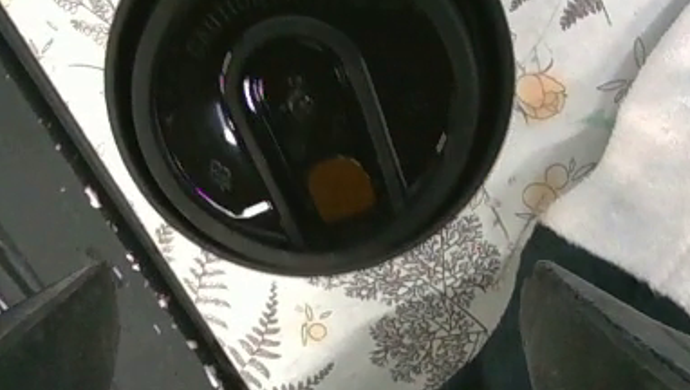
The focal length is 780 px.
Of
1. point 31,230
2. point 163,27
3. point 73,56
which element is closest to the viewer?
point 163,27

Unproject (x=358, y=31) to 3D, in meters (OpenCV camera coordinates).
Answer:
(0.002, -0.032, 0.154)

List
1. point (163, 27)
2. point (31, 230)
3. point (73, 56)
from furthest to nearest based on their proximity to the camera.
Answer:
point (31, 230) → point (73, 56) → point (163, 27)

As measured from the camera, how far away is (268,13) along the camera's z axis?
0.153 m

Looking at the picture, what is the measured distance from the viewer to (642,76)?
264mm

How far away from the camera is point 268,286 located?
1.020ft

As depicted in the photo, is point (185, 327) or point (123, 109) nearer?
point (123, 109)

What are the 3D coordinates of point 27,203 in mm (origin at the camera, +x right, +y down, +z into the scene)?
(-123, 3, 298)

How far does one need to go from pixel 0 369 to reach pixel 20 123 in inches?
8.37

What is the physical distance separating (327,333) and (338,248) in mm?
155

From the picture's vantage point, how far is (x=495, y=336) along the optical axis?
268 millimetres

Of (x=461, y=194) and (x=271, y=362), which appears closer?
(x=461, y=194)

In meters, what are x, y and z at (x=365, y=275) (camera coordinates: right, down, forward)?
(0.008, 0.031, 0.309)

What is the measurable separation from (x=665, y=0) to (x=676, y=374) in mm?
214

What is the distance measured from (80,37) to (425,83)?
0.166 metres

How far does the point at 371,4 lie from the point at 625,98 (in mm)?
146

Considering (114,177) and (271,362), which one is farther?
(271,362)

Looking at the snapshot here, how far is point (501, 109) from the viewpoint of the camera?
162mm

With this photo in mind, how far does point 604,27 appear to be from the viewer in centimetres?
27.5

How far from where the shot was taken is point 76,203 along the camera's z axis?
29.8cm

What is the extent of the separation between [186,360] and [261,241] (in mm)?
171

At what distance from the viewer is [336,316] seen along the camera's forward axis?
315 mm

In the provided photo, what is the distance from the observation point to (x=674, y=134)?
0.250m
